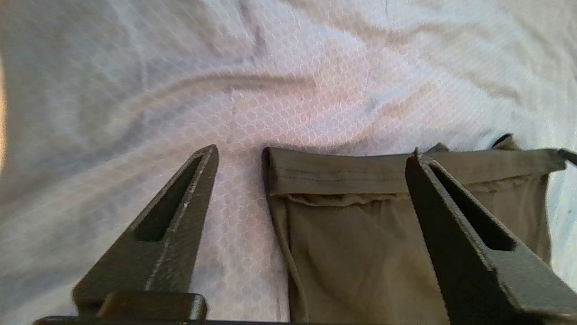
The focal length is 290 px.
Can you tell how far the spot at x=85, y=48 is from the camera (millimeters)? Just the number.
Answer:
156
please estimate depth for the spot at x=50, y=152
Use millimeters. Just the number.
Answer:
149
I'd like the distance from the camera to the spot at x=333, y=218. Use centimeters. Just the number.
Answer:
23.4
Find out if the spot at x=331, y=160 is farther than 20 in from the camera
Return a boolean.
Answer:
false
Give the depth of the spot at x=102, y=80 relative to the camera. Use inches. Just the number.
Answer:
6.3
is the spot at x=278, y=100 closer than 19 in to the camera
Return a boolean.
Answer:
true
